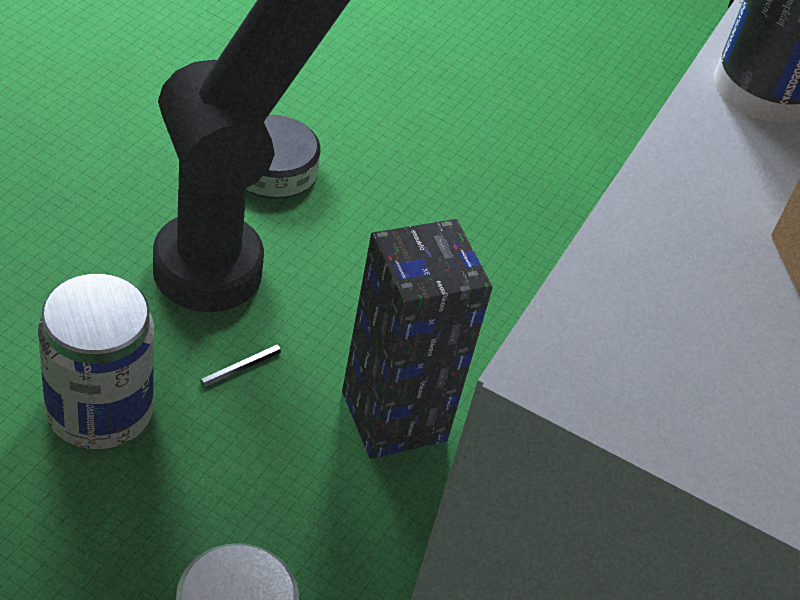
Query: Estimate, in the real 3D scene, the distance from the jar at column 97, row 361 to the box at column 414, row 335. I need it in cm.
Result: 22.6 centimeters
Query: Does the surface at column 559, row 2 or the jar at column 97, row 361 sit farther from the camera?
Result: the surface at column 559, row 2
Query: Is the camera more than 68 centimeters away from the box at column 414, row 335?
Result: yep
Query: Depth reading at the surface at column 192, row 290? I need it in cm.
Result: 111.1 centimeters
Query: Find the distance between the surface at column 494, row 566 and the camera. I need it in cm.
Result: 74.6 centimeters
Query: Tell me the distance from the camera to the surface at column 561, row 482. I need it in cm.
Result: 67.0 centimeters
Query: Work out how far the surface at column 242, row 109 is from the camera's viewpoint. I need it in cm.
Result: 99.9 centimeters
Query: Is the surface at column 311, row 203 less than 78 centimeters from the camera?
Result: nope
